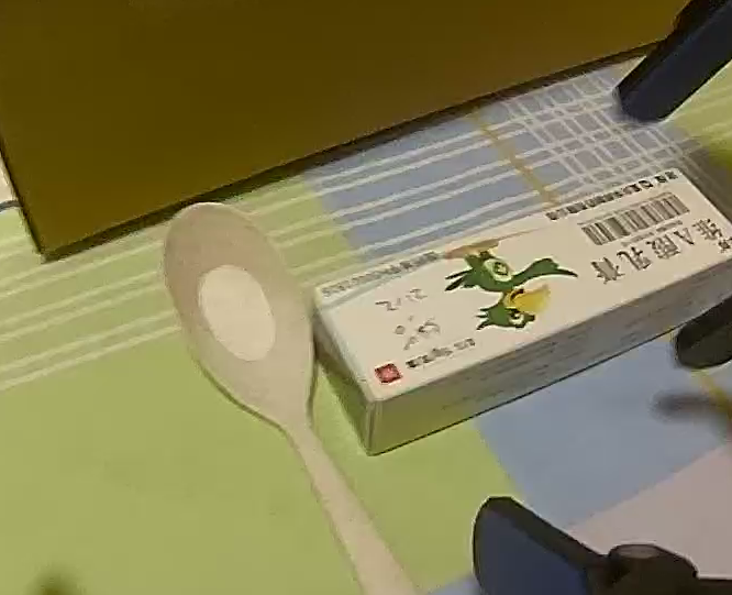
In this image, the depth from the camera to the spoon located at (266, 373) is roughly 0.217 metres.
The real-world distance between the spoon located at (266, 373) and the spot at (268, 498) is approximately 0.036 metres.
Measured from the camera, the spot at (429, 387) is 0.191 metres away.
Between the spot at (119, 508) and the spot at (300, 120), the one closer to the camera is the spot at (119, 508).
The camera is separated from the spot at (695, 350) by 0.191 metres.
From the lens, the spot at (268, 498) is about 0.197 metres away.
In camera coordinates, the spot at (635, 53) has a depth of 0.330 metres.
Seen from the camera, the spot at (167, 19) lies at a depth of 0.202 metres.
